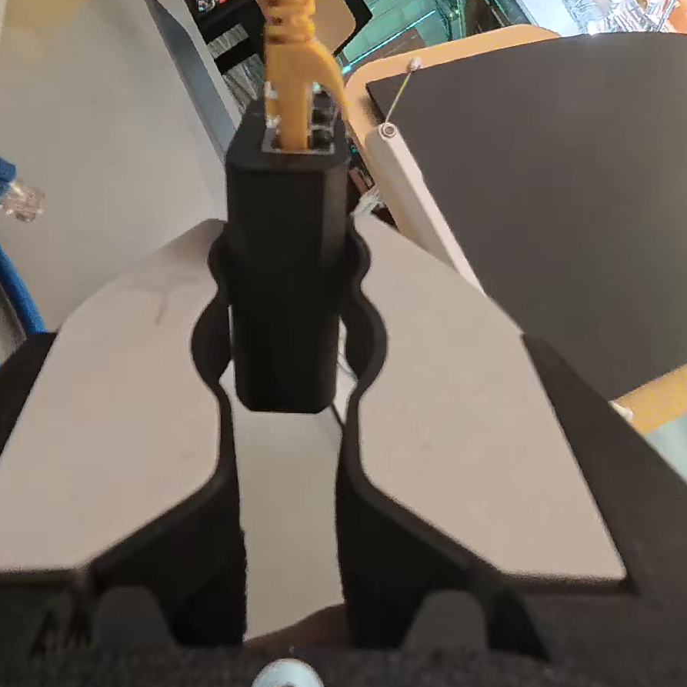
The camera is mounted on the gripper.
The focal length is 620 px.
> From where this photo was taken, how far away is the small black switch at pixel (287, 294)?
around 110 millimetres
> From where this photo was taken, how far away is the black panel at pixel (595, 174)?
around 506 millimetres
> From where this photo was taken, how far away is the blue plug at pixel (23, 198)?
around 182 millimetres
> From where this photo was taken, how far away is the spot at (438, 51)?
around 500 millimetres
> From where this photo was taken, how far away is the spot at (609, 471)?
around 78 millimetres
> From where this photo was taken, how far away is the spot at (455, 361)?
around 92 millimetres
